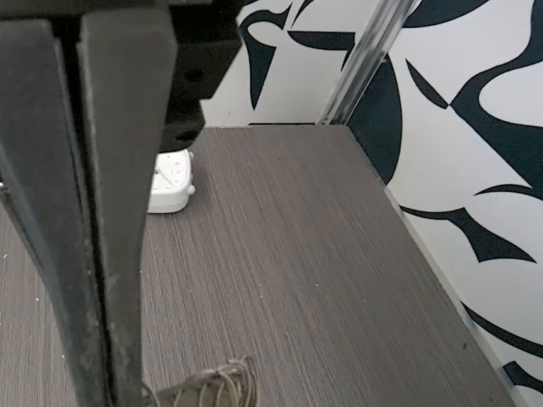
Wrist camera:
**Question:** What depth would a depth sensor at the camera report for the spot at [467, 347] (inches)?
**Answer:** Looks like 23 in.

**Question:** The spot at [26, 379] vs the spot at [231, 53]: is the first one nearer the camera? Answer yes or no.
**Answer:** No

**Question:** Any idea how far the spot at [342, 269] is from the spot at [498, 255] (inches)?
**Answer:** About 7 in apart.

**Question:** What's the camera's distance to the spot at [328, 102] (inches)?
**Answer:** Maybe 32 in.

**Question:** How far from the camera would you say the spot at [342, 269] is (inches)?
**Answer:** Roughly 23 in from the viewpoint.

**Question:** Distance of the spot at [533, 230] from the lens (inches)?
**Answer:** Maybe 23 in.

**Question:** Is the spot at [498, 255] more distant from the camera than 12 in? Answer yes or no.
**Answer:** Yes

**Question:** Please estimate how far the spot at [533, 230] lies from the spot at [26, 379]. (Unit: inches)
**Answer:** Roughly 22 in in a straight line.

